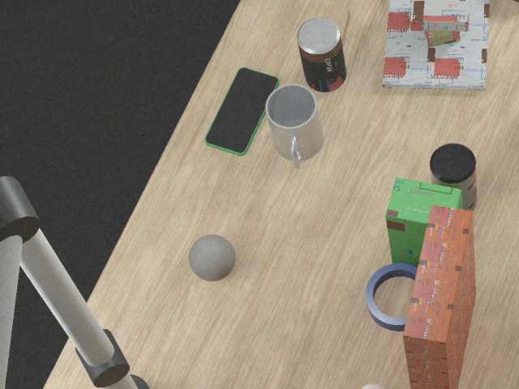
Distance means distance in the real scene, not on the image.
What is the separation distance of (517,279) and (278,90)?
45.4cm

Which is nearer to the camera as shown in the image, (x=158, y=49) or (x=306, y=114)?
(x=306, y=114)

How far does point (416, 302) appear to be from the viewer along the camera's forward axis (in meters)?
2.07

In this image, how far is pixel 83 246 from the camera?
10.805ft

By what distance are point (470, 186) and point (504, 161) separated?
0.429ft

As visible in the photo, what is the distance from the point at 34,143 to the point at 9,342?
1642 millimetres

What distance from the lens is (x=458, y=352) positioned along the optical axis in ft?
7.30

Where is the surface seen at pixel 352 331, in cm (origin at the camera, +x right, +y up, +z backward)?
(13.5, -19.9, -236.1)

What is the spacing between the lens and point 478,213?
2419mm

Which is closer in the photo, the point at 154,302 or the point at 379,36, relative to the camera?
the point at 154,302

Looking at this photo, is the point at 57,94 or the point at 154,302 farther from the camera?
the point at 57,94

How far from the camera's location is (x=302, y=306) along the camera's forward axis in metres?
2.39

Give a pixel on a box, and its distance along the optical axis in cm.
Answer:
(441, 301), 206.3 cm

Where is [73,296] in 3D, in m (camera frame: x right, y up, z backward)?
(-0.227, -0.124, -1.981)

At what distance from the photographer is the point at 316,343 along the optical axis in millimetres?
2360

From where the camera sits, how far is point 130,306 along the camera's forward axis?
242.7cm

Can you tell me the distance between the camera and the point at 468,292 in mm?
2230

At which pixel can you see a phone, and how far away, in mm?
[241, 112], 2545 mm

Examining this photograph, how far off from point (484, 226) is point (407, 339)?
40.6 cm
